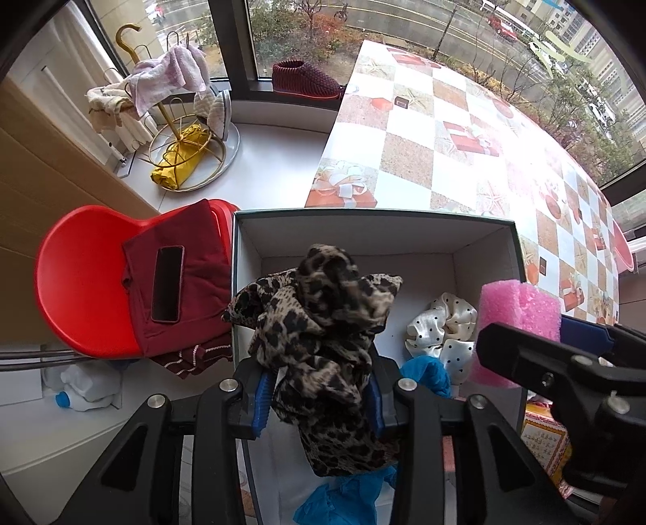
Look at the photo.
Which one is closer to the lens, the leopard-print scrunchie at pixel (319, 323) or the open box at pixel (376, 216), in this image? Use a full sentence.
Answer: Comparing the leopard-print scrunchie at pixel (319, 323) with the open box at pixel (376, 216), the nearer to the camera is the leopard-print scrunchie.
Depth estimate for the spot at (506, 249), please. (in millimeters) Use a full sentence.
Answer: In this image, the depth of the spot at (506, 249) is roughly 156 millimeters.
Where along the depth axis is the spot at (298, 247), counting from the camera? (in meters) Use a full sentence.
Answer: The spot at (298, 247) is at a depth of 0.202 meters.
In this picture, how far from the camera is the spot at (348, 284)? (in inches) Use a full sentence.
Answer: Measured from the camera, the spot at (348, 284) is 3.1 inches away.
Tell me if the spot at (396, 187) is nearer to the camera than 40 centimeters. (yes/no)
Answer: Yes
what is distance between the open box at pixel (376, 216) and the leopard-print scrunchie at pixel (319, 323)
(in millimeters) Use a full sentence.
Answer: The distance from the open box at pixel (376, 216) to the leopard-print scrunchie at pixel (319, 323) is 88 millimeters.
